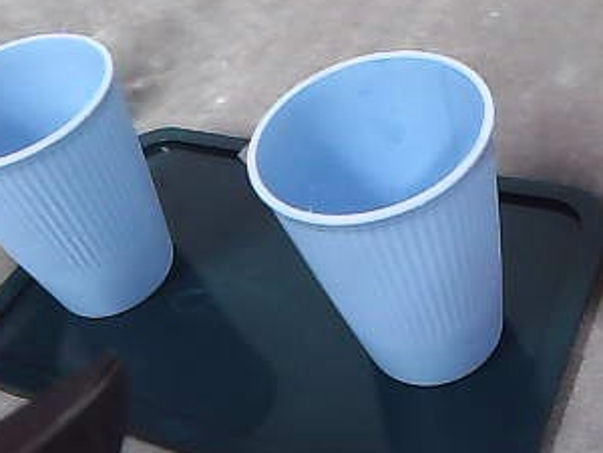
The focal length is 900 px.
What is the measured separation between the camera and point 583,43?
463 millimetres

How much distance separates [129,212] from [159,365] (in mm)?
66

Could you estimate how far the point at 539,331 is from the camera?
1.148 ft

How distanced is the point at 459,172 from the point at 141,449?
0.182 metres

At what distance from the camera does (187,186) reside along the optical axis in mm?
469

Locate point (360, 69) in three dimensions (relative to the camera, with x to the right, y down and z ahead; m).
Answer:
(0.022, -0.057, 0.327)

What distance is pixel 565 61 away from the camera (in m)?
0.457

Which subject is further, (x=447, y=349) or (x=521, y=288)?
(x=521, y=288)

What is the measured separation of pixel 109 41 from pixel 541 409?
387mm

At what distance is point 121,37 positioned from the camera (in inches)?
23.34

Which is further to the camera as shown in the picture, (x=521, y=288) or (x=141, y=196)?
(x=141, y=196)

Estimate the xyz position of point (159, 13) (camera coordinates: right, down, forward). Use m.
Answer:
(-0.093, -0.141, 0.600)

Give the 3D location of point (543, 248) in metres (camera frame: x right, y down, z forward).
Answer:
(0.102, 0.010, 0.377)

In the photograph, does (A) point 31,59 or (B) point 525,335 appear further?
(A) point 31,59

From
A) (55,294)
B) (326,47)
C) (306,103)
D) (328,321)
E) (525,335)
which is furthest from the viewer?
(326,47)

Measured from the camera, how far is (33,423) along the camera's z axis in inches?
4.07

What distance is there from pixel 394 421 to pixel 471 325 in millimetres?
49

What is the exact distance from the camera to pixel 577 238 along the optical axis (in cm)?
37.3

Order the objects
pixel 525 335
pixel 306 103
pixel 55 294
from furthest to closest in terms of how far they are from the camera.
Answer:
pixel 55 294
pixel 525 335
pixel 306 103

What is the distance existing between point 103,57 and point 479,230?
6.81 inches

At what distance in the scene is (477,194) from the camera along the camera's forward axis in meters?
0.284

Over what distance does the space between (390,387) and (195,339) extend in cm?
9.2

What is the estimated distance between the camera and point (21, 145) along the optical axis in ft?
1.349
